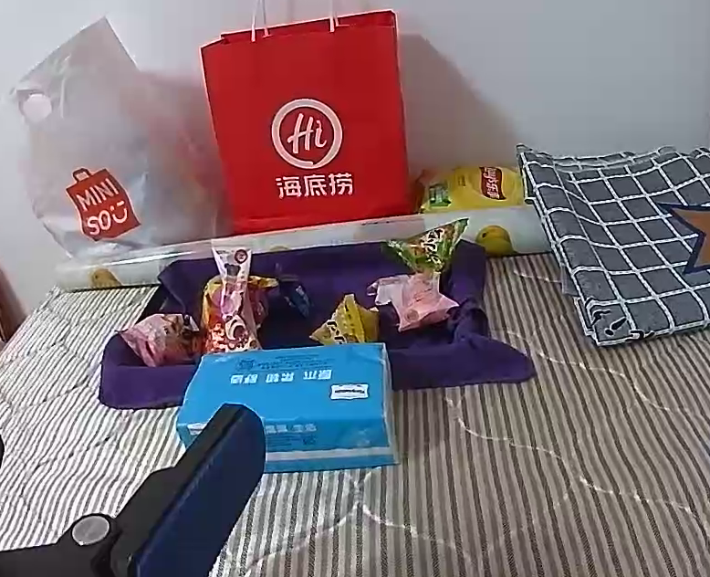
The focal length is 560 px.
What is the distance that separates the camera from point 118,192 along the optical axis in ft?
2.15

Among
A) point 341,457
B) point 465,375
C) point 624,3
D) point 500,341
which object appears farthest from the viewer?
point 624,3

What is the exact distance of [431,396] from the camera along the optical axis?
1.498 ft

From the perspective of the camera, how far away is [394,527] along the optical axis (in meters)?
0.35

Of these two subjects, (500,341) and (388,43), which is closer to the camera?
(500,341)

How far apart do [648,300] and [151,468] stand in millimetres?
462

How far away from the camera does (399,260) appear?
24.60 inches

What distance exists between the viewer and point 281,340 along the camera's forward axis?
0.55 meters

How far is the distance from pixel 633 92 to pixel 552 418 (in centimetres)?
50.3

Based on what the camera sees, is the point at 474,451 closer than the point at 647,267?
Yes

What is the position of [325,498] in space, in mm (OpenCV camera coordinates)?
(-26, 147, 381)

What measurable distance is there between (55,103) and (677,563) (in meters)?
0.73

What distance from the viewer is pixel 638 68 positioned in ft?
2.12

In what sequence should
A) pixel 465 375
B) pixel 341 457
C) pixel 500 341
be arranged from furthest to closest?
pixel 500 341 > pixel 465 375 > pixel 341 457

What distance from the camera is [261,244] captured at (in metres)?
0.65

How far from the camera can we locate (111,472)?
0.43 meters

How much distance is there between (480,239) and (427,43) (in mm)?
266

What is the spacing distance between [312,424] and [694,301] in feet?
1.19

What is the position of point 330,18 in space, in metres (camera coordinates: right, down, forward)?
(-0.044, -0.333, 0.650)

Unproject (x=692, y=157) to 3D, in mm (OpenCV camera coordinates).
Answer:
(424, -167, 609)

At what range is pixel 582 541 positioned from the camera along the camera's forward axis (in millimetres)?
310

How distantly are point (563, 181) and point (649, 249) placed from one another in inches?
5.31
